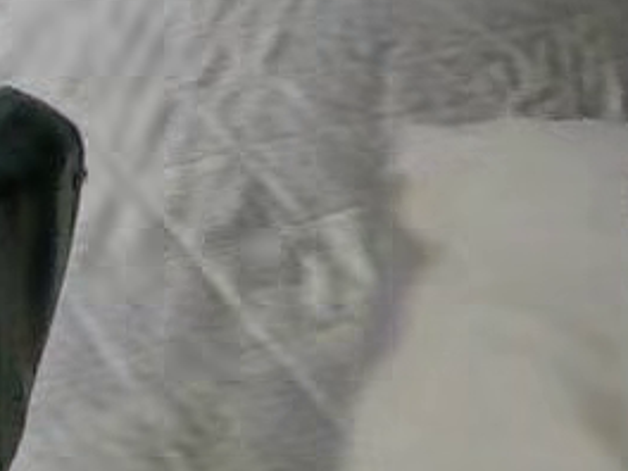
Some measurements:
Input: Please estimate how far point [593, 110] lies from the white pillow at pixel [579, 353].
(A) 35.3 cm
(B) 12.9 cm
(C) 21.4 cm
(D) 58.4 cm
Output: D
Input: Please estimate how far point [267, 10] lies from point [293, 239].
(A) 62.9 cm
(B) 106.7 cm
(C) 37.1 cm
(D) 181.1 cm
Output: C
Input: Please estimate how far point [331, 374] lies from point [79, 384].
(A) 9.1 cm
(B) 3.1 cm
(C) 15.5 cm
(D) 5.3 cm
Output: C
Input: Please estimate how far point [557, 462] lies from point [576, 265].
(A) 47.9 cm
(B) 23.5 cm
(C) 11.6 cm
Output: C
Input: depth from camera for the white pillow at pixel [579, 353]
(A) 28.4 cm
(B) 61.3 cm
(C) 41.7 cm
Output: C
